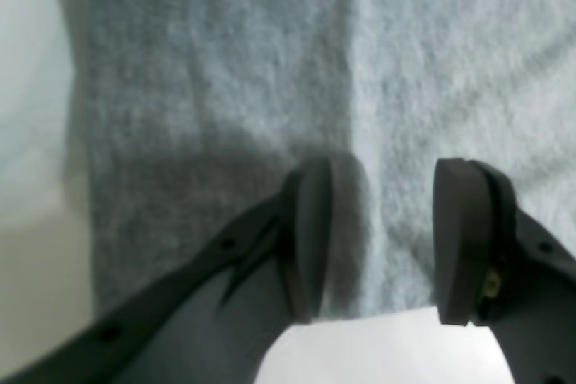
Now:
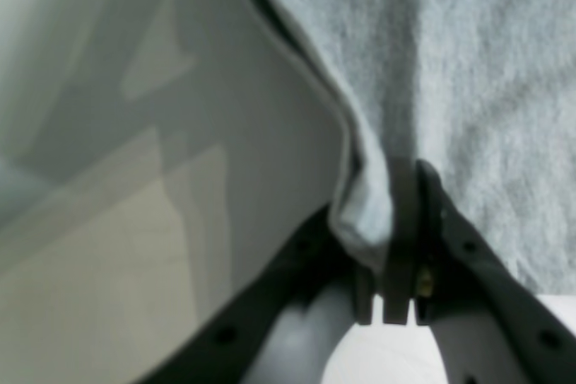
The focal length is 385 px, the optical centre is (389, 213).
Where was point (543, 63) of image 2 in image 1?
[493, 68]
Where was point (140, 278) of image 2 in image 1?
hidden
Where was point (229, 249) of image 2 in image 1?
hidden
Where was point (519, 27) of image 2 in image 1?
[465, 35]
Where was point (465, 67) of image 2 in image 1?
[411, 82]
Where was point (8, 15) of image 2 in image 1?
out of view
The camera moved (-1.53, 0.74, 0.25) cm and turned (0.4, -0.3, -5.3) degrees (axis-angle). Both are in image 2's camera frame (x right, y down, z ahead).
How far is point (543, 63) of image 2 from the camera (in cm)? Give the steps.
In image 1: (493, 68)
Lens distortion: small
Corrected for the turn = (493, 68) rotated by (-0.4, 0.3, 5.3) degrees = (508, 81)
Shift in x = 508 - 543 = -35 px
Pixels from centre = 508 - 389 = 119 px
Depth = (focal length * move right - pixels from centre * move ahead) / shift = (385 * (-1.53) - 119 * 0.25) / (-35) = (-589.05 - 29.75) / (-35) = -618.8 / (-35) = 17.7 cm
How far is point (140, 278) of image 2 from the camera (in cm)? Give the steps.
In image 1: hidden, so can't triangulate
Depth: about 9.8 cm
